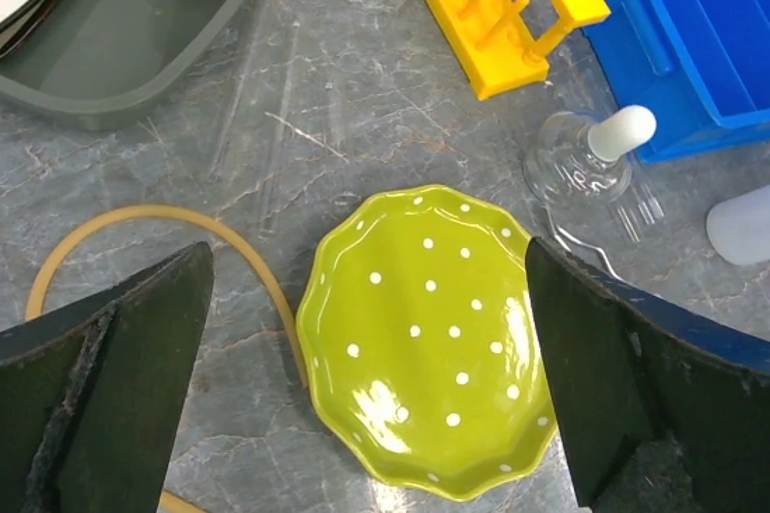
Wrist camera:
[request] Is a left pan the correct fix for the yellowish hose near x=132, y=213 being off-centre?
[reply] Yes
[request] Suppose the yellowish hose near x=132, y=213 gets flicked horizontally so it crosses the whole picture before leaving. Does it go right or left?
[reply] Right
